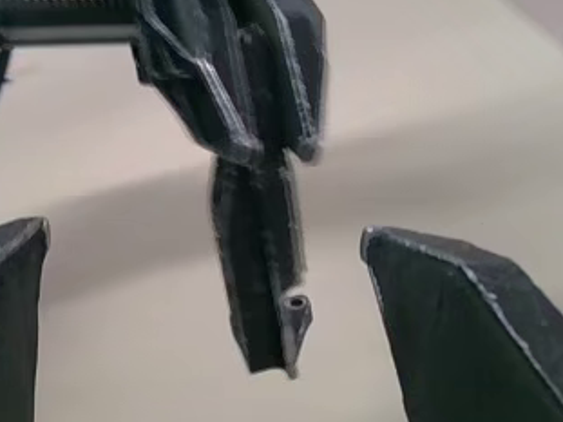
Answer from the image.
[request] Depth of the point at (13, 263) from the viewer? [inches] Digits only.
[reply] 3.1
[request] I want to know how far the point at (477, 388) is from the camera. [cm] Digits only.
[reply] 7.8
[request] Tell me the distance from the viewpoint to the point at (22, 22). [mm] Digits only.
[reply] 167
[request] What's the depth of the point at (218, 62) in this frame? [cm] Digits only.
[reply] 14.0
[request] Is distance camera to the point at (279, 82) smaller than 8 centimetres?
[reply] Nope
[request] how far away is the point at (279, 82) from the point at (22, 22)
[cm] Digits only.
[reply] 7.2
